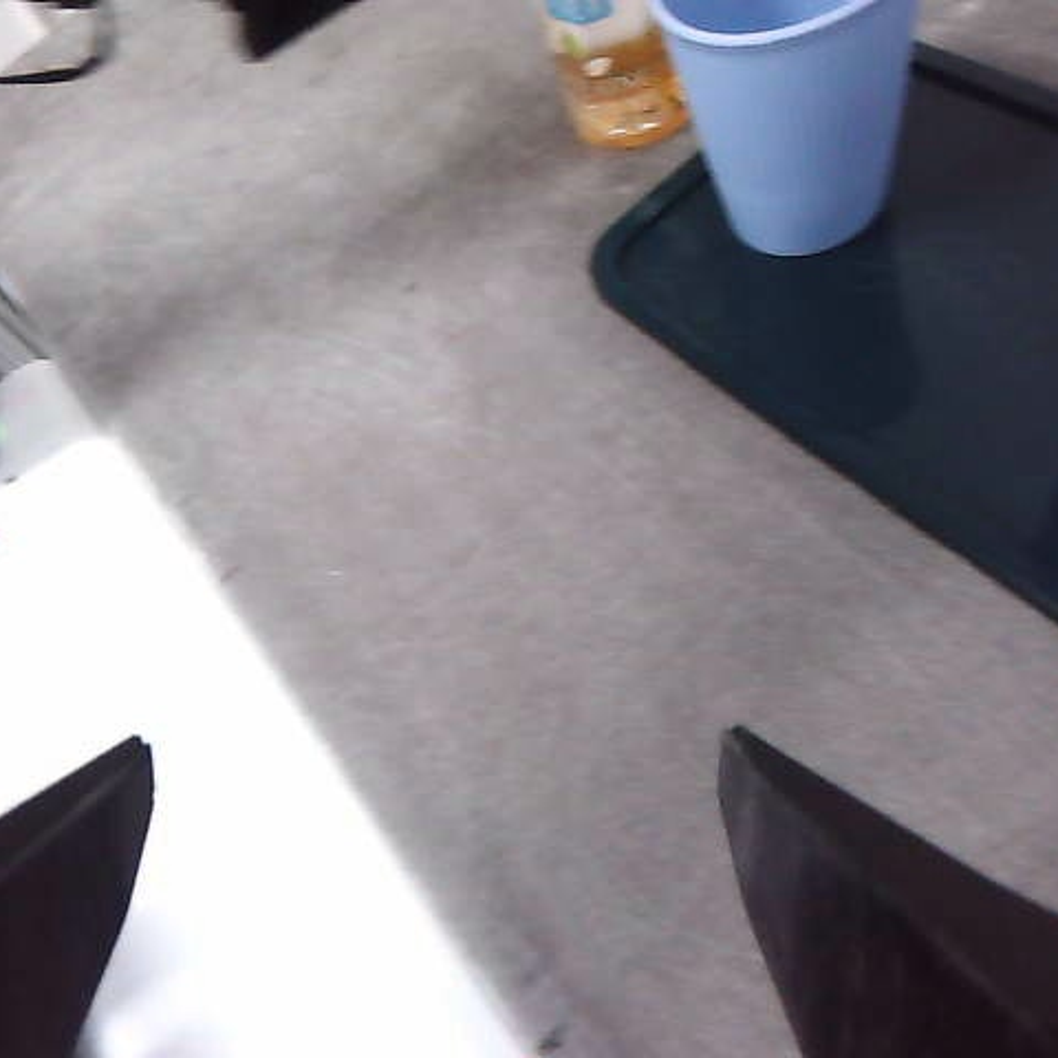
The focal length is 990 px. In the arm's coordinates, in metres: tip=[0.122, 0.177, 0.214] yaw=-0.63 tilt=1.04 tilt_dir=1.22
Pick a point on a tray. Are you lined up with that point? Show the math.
Tray: at (922, 353)
Going straight down, the gripper lands at: (727, 1018)
Error right in the image ~ 0.098 m
Error up in the image ~ 0.196 m
Image right, in the arm's axes = (cos(yaw), sin(yaw)) = (cos(-0.63), sin(-0.63)) = (0.808, -0.589)
Image up, in the arm's axes = (-sin(yaw), cos(yaw)) = (0.589, 0.808)
Move = error right * image right + error up * image up = 0.098 * (0.808, -0.589) + 0.196 * (0.589, 0.808) = (0.195, 0.101) m
Target = tip + move = (0.122, 0.177) + (0.195, 0.101) = (0.317, 0.278) m
Length of the move = sqrt(0.195**2 + 0.101**2) = 0.220 m
Lined up (within 0.02 m)? 0.220 >= 0.02, so no
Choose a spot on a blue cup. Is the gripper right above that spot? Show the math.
Blue cup: at (794, 82)
Going straight down, the gripper lands at: (727, 1018)
Error right in the image ~ 0.075 m
Error up in the image ~ 0.238 m
Image right, in the arm's axes = (cos(yaw), sin(yaw)) = (cos(-0.63), sin(-0.63)) = (0.808, -0.589)
Image up, in the arm's axes = (-sin(yaw), cos(yaw)) = (0.589, 0.808)
Move = error right * image right + error up * image up = 0.075 * (0.808, -0.589) + 0.238 * (0.589, 0.808) = (0.201, 0.148) m
Target = tip + move = (0.122, 0.177) + (0.201, 0.148) = (0.323, 0.325) m
Length of the move = sqrt(0.201**2 + 0.148**2) = 0.250 m
Lined up (within 0.02 m)? 0.250 >= 0.02, so no
